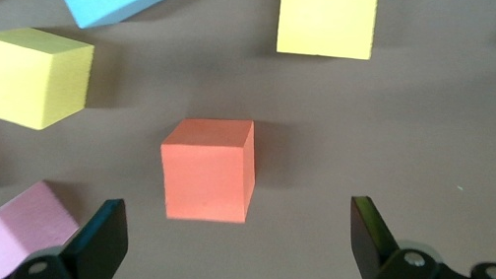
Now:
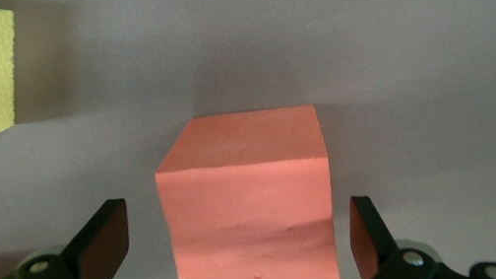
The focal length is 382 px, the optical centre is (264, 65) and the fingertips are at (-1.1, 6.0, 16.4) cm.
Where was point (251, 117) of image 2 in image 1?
[216, 122]
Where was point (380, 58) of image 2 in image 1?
[290, 100]
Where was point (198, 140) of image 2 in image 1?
[185, 131]
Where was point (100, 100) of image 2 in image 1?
[135, 101]
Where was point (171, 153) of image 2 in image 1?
[171, 135]
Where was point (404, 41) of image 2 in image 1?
[303, 93]
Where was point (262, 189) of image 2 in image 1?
[211, 159]
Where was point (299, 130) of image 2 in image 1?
[237, 132]
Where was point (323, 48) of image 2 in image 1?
[261, 91]
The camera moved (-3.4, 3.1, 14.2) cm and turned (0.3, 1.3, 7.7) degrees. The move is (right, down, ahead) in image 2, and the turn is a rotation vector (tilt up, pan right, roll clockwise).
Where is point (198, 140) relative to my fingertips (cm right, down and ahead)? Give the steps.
In image 1: (185, 131)
Lens distortion: small
Corrected for the turn = (185, 131) rotated by (-0.3, -1.3, -7.7) degrees = (186, 144)
Shift in x = 186 - 198 = -12 px
Pixels from centre = 186 - 264 = -78 px
Depth = (focal length × move right - pixels from centre × move ahead) / shift = (382 × (-3.4) - (-78) × 14.2) / (-12) = (-1298.8 - (-1107.6)) / (-12) = -191.2 / (-12) = 15.9 cm
Right of the camera = (x - centre x) × depth / focal length = (198 - 264) × 15.9 / 382 = -2.7 cm
Down from the camera = (y - centre y) × depth / focal length = (140 - 65) × 15.9 / 382 = 3.1 cm
From the fingertips = (right, down, depth) - fingertips = (-2.7, 3.1, 15.9) - (-1.1, 6.0, 16.4) = (-1.6, -2.9, -0.5) cm
Between the fingers? no
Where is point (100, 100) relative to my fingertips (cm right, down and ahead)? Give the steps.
In image 1: (135, 101)
Lens distortion: small
Corrected for the turn = (135, 101) rotated by (-0.3, -1.3, -7.7) degrees = (131, 121)
Shift in x = 131 - 100 = 31 px
Pixels from centre = 131 - 264 = -133 px
Depth = (focal length × move right - pixels from centre × move ahead) / shift = (382 × (-3.4) - (-133) × 14.2) / 31 = (-1298.8 - (-1888.6)) / 31 = 589.8 / 31 = 19.0 cm
Right of the camera = (x - centre x) × depth / focal length = (100 - 264) × 19.0 / 382 = -8.2 cm
Down from the camera = (y - centre y) × depth / focal length = (100 - 65) × 19.0 / 382 = 1.7 cm
From the fingertips = (right, down, depth) - fingertips = (-8.2, 1.7, 19.0) - (-1.1, 6.0, 16.4) = (-7.1, -4.3, 2.6) cm
Between the fingers? no
